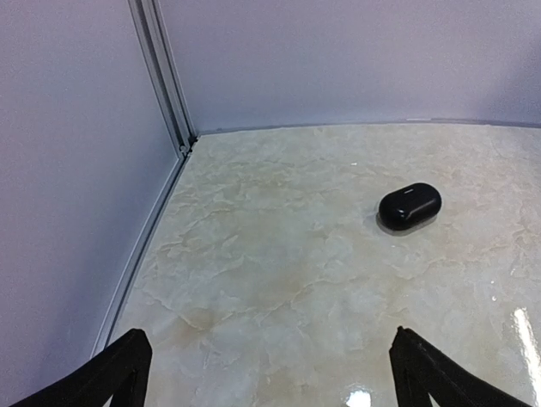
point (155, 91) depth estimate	0.385 m
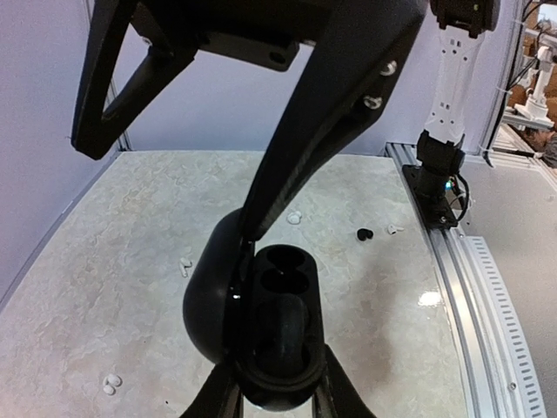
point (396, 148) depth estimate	0.703 m
